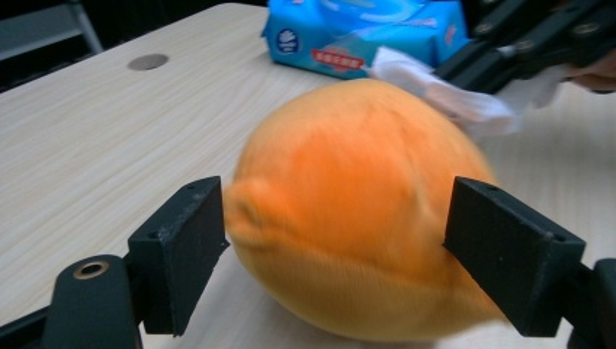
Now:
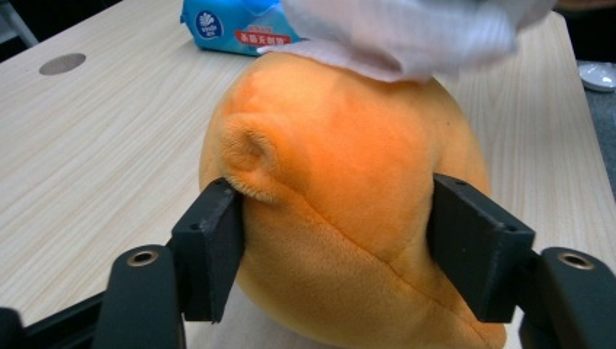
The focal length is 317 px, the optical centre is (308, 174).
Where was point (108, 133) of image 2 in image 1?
[192, 126]
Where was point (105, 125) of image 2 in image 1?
[189, 119]
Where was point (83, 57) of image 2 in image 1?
[166, 58]
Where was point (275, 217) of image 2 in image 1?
moved
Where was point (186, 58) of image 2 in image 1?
[261, 69]
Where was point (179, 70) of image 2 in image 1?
[254, 79]
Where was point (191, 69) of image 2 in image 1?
[265, 78]
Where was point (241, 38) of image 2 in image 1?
[317, 56]
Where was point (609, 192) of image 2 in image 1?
out of view
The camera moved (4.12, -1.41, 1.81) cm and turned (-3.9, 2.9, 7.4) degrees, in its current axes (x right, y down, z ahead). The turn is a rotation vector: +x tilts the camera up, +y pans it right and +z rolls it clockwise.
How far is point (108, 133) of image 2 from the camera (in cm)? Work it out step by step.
In image 1: (192, 126)
Lens distortion: small
With the camera's turn undone = (192, 126) rotated by (3.9, -2.9, -7.4) degrees = (165, 119)
Disparity in x = 165 - 108 = 57 px
Pixels from centre = 165 - 308 = -143 px
Depth = (focal length × move right - pixels from centre × move ahead) / disparity = (317 × 4.12 - (-143) × 1.81) / 57 = (1306.04 - (-258.83)) / 57 = 1564.87 / 57 = 27.5 cm
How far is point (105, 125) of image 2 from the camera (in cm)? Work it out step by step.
In image 1: (189, 119)
Lens distortion: small
With the camera's turn undone = (189, 119) rotated by (3.9, -2.9, -7.4) degrees = (161, 113)
Disparity in x = 161 - 105 = 56 px
Pixels from centre = 161 - 308 = -147 px
Depth = (focal length × move right - pixels from centre × move ahead) / disparity = (317 × 4.12 - (-147) × 1.81) / 56 = (1306.04 - (-266.07)) / 56 = 1572.11 / 56 = 28.1 cm
